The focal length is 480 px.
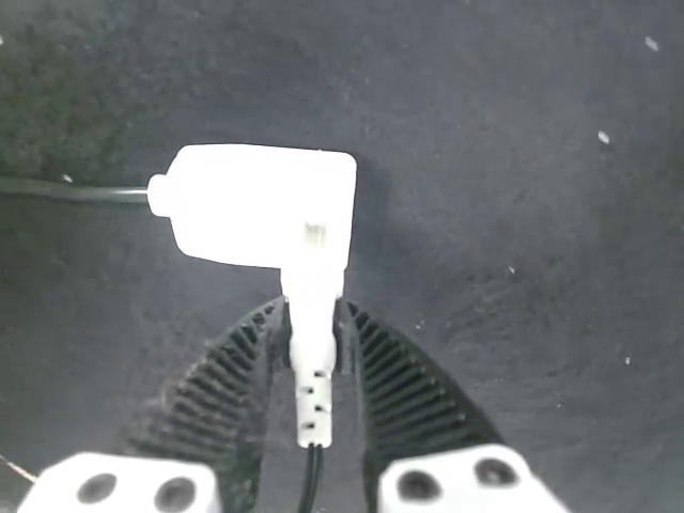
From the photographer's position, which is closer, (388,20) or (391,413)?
(391,413)

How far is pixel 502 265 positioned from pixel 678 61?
67 millimetres

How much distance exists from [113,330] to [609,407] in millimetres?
182

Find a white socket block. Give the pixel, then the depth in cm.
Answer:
(262, 202), 11.9 cm

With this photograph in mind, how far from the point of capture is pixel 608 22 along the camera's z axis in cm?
11.2

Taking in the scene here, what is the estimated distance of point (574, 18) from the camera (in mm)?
112

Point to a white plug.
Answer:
(310, 370)

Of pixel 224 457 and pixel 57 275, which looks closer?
pixel 224 457

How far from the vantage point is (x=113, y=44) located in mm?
123

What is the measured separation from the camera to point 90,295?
0.17 m

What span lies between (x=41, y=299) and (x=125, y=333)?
0.03 meters

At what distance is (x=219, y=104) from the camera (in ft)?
0.42

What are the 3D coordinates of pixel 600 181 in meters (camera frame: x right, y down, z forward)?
(0.072, -0.019, 0.132)

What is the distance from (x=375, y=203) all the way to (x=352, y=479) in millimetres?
134

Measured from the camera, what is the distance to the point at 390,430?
0.285ft

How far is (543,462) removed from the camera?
7.71 inches

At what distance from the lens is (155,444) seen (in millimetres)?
82

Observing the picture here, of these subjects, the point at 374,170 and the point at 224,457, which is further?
the point at 374,170

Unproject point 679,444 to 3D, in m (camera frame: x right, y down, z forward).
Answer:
(0.132, 0.075, 0.185)
